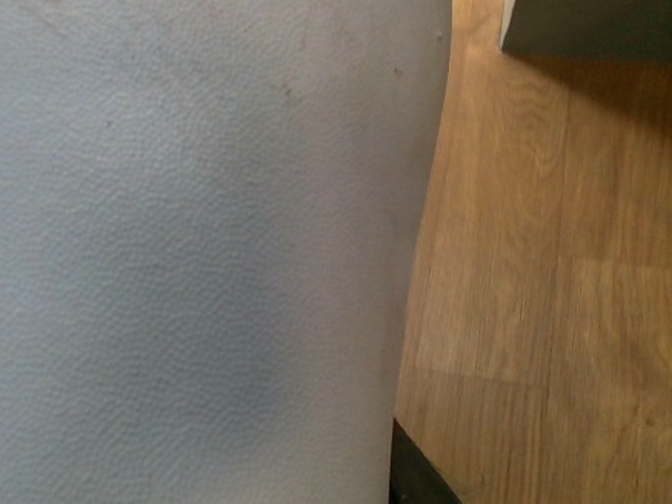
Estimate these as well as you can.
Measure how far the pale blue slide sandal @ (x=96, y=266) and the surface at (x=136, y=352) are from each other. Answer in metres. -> 0.009 m.
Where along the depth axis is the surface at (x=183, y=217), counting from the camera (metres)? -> 0.060 m.
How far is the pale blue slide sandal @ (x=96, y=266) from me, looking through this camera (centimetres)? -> 5.8 cm.
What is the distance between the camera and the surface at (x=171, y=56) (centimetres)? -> 6.1 cm.
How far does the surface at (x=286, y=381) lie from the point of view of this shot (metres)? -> 0.063 m.
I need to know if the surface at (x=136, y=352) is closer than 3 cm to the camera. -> No.
